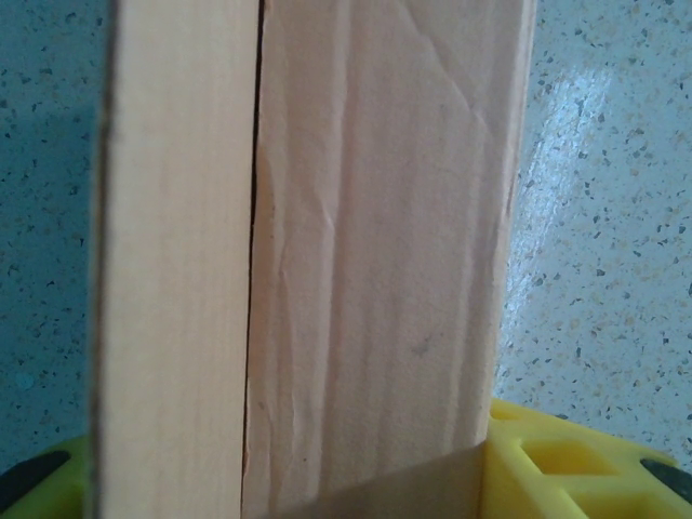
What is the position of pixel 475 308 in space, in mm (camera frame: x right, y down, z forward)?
(19, 7, 63)

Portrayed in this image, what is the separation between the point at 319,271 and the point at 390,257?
0.01 m

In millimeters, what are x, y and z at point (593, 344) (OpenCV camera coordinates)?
(101, 35, 170)

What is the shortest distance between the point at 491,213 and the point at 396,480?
4.4 centimetres

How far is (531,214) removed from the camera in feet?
0.54

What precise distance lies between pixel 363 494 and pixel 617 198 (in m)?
0.15

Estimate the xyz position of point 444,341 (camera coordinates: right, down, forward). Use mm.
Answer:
(15, 12, 63)

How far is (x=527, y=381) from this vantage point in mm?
172

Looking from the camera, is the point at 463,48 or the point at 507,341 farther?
the point at 507,341

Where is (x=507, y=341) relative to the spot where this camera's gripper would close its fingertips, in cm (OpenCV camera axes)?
(6.4, -0.1, 7.7)

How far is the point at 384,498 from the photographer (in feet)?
0.22

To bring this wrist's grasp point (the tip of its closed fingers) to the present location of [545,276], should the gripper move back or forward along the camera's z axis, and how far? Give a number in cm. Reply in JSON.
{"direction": "forward", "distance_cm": 7.4}

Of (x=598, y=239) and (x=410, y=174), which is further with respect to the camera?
(x=598, y=239)

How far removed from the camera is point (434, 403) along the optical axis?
0.06 metres

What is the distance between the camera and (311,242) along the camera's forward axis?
0.201 feet

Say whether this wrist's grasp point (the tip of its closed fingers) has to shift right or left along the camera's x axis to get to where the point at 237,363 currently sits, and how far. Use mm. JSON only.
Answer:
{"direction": "left", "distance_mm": 17}

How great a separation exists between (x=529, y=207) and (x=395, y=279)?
122 millimetres

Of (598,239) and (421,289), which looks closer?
(421,289)

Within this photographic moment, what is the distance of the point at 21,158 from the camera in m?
0.16

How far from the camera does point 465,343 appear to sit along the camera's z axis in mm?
63

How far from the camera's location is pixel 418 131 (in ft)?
0.20

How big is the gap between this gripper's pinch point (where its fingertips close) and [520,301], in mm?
103

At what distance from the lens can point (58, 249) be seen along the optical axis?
0.542 ft

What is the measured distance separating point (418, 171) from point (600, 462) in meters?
0.05
